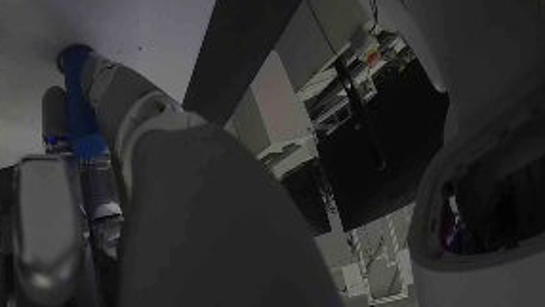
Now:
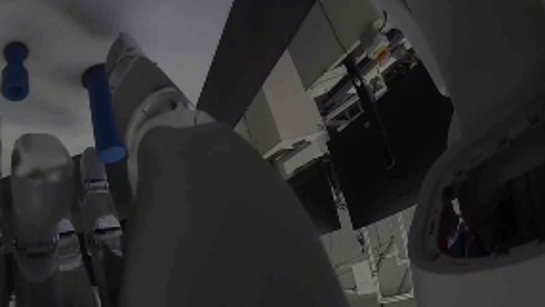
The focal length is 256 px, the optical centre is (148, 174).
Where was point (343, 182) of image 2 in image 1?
[334, 185]
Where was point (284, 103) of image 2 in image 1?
[274, 106]
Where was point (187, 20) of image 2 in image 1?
out of view
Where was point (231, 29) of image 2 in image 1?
[220, 13]
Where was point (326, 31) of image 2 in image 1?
[316, 33]
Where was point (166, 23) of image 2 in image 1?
[149, 2]
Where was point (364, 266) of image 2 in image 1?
[355, 268]
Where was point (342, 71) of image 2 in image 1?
[332, 73]
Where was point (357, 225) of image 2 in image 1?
[347, 228]
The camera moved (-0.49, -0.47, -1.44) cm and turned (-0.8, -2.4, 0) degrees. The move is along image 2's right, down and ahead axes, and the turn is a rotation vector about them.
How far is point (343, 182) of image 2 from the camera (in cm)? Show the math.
In image 1: (334, 185)
Lens distortion: too large to triangulate
Depth ≈ 89.9 cm
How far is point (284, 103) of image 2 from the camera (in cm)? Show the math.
In image 1: (274, 106)
Lens distortion: too large to triangulate
Depth ≈ 130.6 cm
